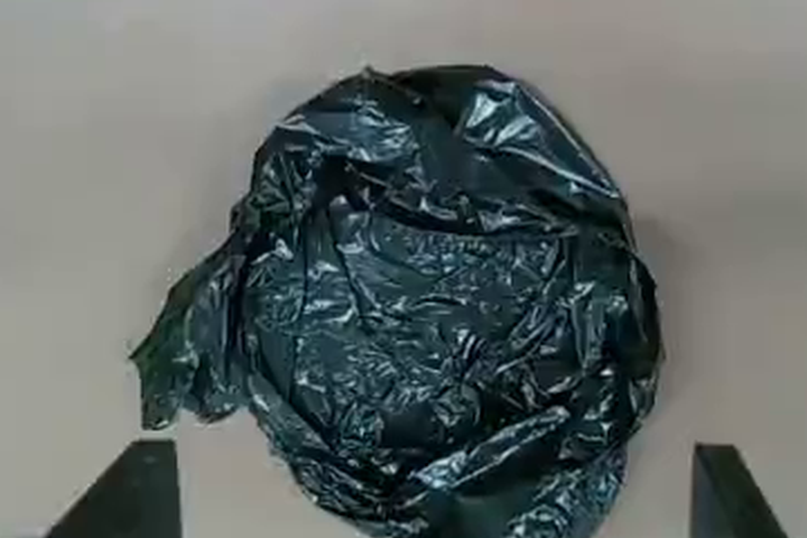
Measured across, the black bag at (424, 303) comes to 330 millimeters.
